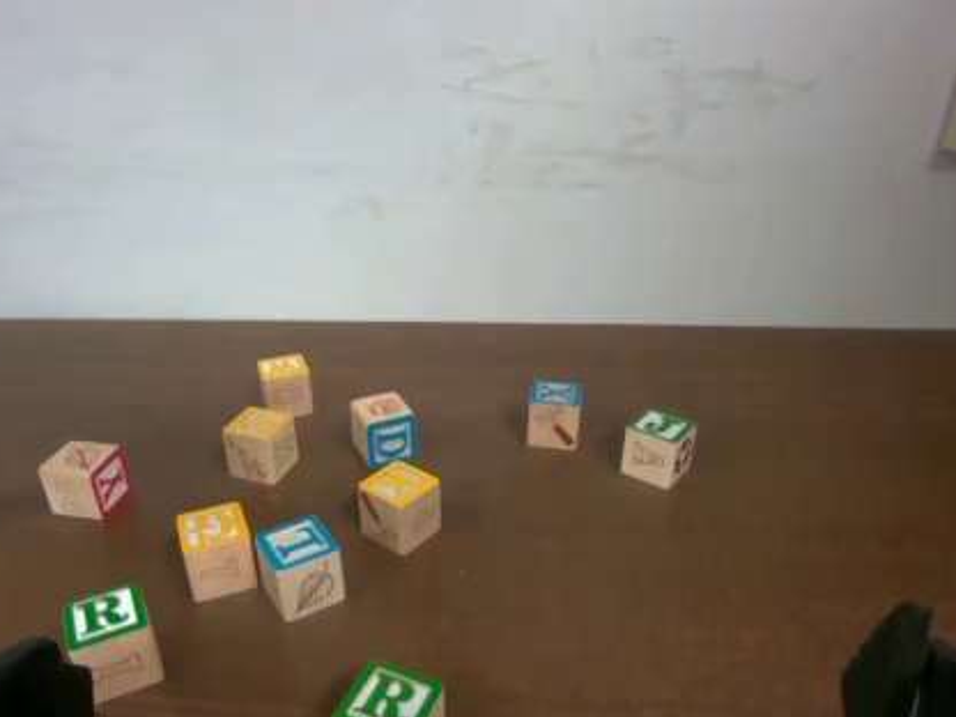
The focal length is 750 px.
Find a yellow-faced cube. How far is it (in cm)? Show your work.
Position in the image: (398, 490)
Opposite edges: (399, 463), (399, 552)
Apparent size = 552 - 463 = 89 px
True size ~ 4.5 cm
Distance from the camera = focal length * true size / apparent size = 750 * 4.5 / 89 = 37.9 cm
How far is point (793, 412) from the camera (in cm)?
49.3
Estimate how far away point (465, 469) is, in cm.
43.9
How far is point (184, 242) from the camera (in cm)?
61.0
